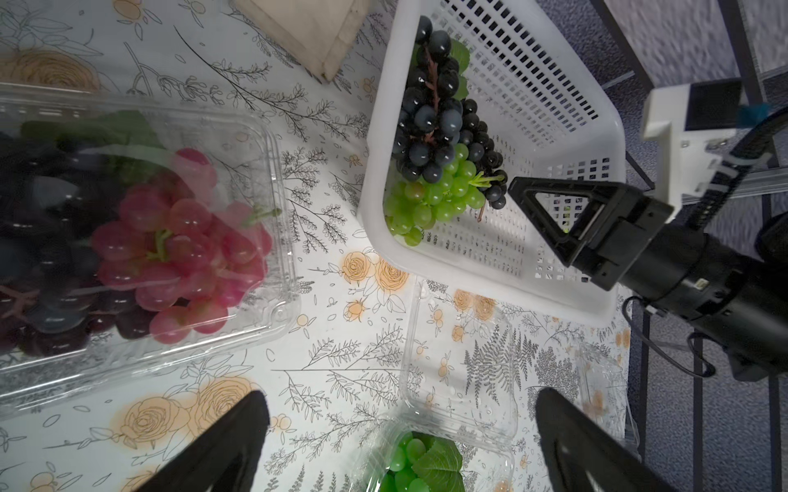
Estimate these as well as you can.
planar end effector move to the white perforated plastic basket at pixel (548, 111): 0.194 m right, then 0.070 m up
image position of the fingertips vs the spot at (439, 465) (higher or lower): higher
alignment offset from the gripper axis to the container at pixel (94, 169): 0.143 m left, then 0.059 m up
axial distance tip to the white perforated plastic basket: 0.328 m
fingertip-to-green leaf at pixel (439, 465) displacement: 0.037 m right, then 0.191 m down, then 0.076 m forward
